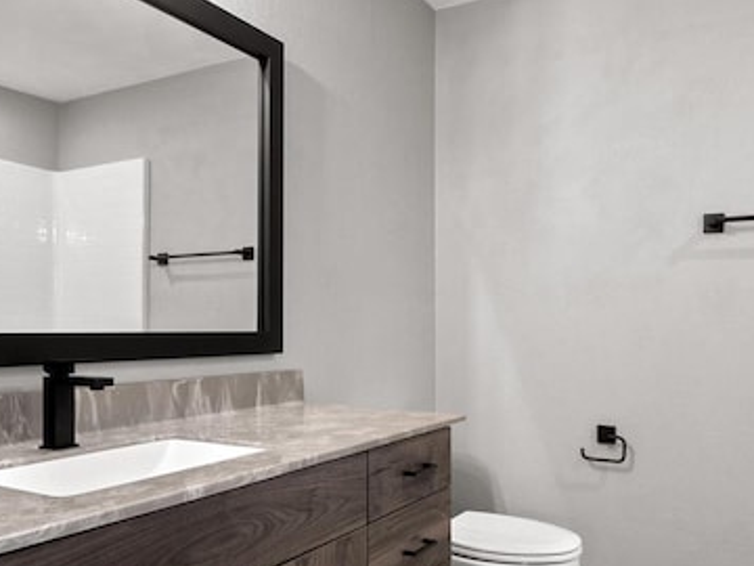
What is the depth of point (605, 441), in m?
2.590
